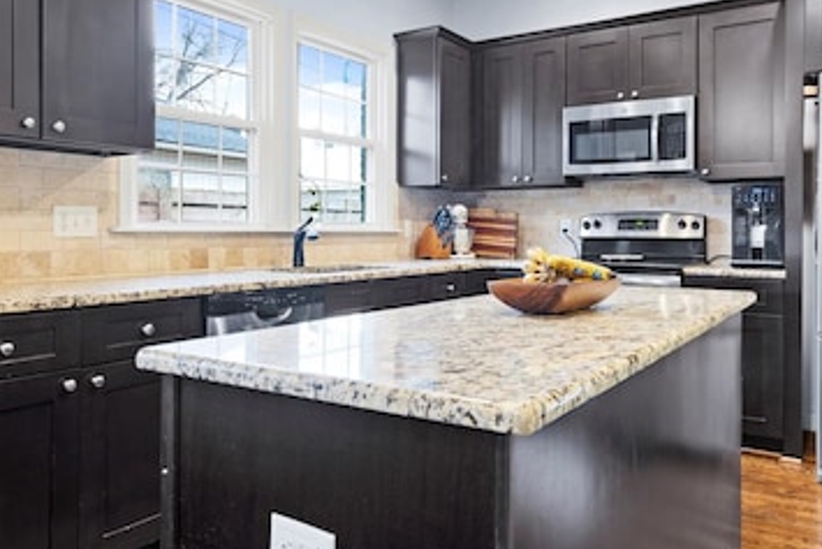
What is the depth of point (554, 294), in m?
1.790
